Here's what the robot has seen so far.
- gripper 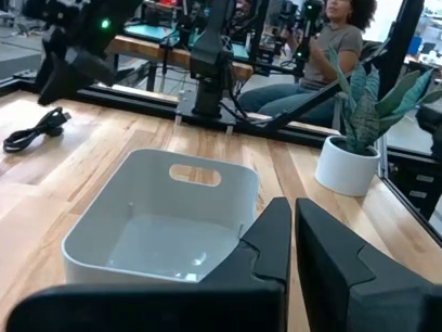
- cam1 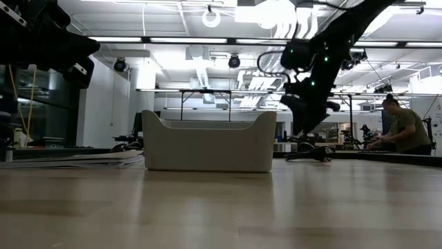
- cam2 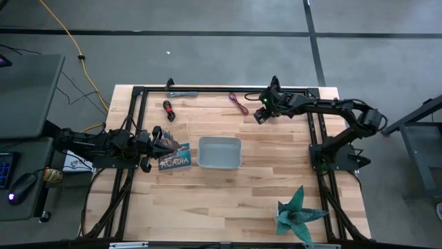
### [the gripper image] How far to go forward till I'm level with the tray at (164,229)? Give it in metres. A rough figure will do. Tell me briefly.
0.24 meters ahead.

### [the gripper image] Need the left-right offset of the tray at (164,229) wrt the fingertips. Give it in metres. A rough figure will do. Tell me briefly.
About 0.13 meters to the left, I think.

